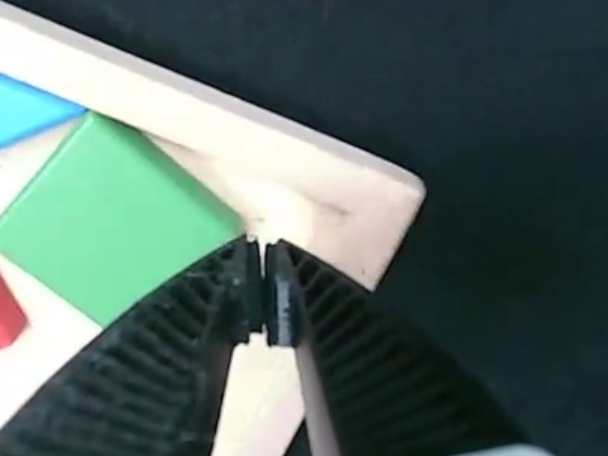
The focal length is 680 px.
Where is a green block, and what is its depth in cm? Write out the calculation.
Pixel: (111, 219)
Edge pixels: (60, 295), (173, 161)
Size in pixels = sqrt((173 - 60)^2 + (295 - 161)^2) = 175 px
Actual size: about 3.7 cm
Distance = focal length * actual size / size in pixels = 680 * 3.7 / 175 = 14.4 cm
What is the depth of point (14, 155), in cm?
13.5
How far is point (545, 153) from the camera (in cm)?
13.2
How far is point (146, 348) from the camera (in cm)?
9.9
